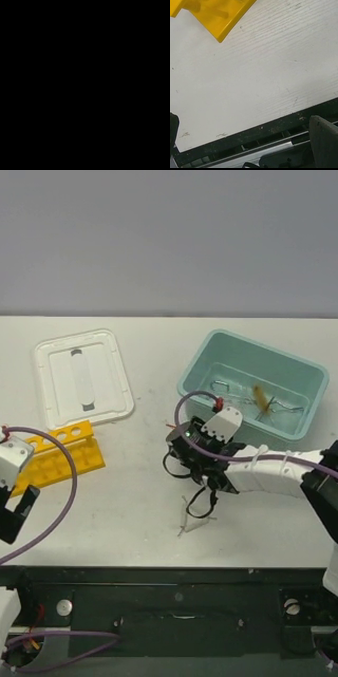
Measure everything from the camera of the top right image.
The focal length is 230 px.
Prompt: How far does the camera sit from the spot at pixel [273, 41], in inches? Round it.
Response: 13 inches

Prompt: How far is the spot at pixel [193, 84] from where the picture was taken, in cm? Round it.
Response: 37 centimetres

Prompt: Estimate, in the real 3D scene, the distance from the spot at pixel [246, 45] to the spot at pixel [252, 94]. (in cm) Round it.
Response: 8 centimetres

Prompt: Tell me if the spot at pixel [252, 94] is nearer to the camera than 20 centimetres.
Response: No

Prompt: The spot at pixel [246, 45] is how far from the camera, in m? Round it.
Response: 0.34 metres

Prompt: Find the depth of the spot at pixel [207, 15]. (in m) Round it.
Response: 0.34 metres

